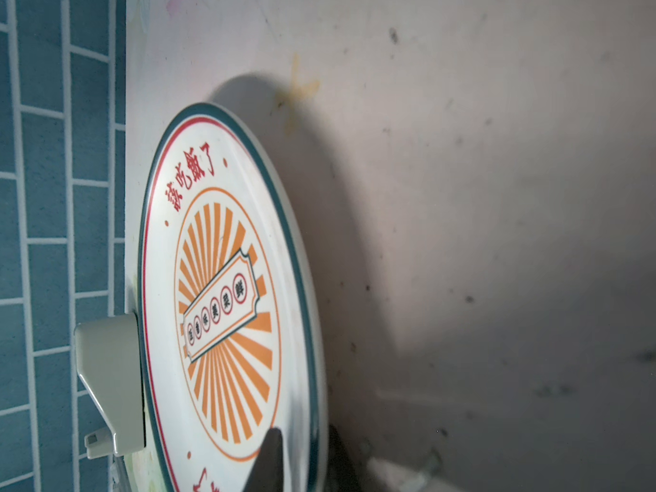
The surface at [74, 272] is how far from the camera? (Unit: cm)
~34.7 cm
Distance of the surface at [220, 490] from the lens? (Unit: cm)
~14.0 cm
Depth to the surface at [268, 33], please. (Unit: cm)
~11.6 cm
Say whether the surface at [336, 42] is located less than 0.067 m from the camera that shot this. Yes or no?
No
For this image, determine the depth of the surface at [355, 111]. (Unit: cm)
~8.6 cm
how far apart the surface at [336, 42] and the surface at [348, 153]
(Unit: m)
~0.030 m
